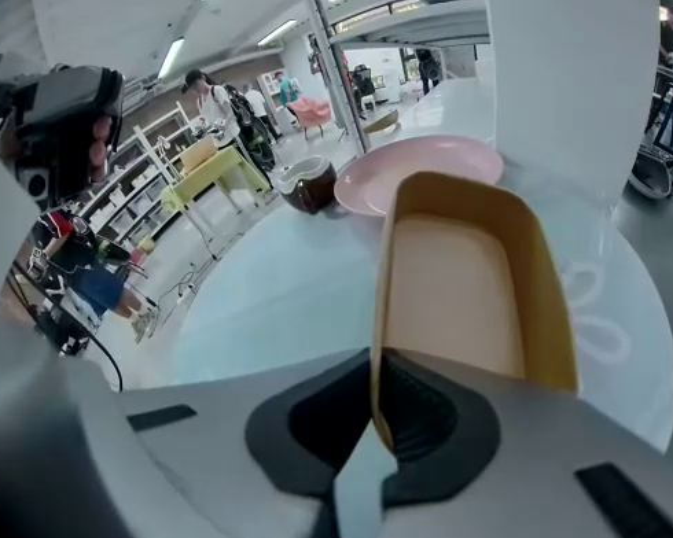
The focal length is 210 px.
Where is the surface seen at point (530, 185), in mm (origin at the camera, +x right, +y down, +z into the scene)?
(264, -110, 193)

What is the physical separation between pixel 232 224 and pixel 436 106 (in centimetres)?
227.6

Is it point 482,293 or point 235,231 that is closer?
point 482,293

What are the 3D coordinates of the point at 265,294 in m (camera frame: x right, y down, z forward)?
(-0.092, 0.033, 0.271)

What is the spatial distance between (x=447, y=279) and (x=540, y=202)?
7.90 inches

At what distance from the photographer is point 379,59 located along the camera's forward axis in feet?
10.048

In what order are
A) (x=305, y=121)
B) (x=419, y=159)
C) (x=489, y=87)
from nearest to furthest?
(x=419, y=159)
(x=489, y=87)
(x=305, y=121)

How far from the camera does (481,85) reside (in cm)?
96.2

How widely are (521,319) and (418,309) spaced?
0.291ft

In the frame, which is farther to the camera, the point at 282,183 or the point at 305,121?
the point at 305,121

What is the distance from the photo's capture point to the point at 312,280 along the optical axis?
0.834 ft

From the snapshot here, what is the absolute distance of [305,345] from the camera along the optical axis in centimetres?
20.4

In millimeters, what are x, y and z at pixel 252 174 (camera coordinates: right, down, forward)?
(-794, -829, 1752)

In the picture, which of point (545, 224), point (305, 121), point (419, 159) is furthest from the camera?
point (305, 121)

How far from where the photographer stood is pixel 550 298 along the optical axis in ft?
0.342

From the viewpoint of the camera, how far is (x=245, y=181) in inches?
69.34

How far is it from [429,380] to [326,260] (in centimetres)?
20.9

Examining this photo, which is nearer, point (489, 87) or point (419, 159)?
point (419, 159)

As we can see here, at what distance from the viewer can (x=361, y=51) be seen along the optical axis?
2969mm

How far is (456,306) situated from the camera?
0.132m

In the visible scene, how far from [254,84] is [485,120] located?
5451 mm

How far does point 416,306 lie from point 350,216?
0.202 m

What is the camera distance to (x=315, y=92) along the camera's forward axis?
3810mm
